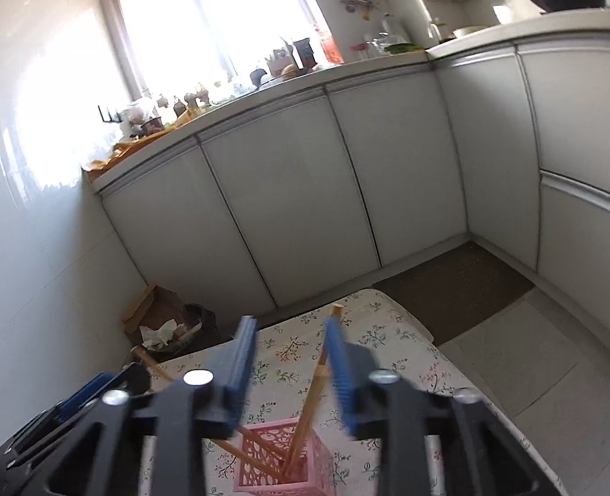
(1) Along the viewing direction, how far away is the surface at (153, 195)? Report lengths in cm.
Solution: 76.9 centimetres
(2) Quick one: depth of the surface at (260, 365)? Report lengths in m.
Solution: 0.439 metres
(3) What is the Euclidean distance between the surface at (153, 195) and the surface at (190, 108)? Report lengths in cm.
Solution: 67.7 centimetres
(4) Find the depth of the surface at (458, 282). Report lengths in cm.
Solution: 87.7 centimetres
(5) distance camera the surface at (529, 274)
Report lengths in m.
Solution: 0.687 metres
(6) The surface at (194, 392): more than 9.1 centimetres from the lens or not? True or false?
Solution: false
